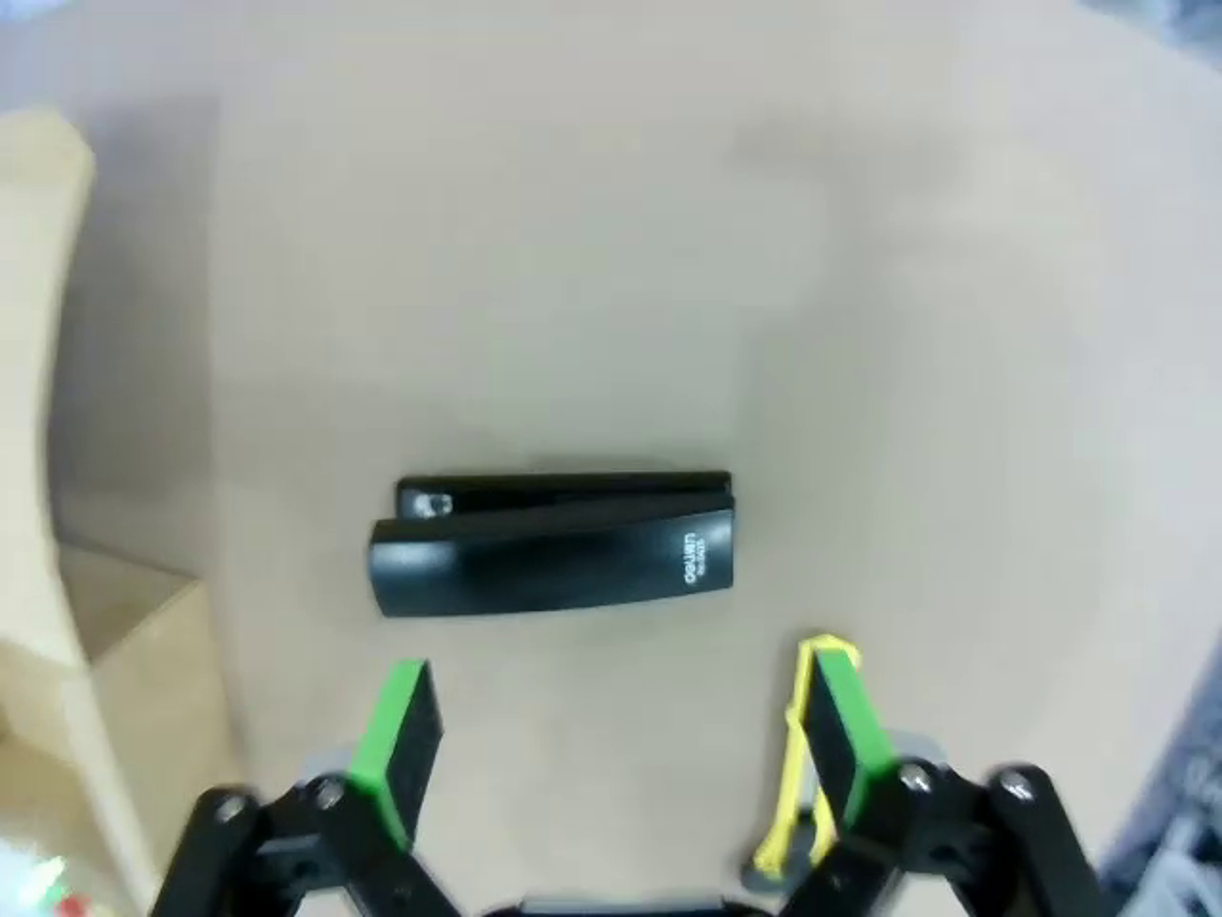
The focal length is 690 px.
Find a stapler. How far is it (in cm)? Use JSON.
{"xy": [548, 547], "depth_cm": 20.2}
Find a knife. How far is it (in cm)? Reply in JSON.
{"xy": [793, 803], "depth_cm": 26.9}
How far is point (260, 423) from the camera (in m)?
0.24
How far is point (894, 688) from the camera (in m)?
0.26
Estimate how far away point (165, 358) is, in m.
0.24
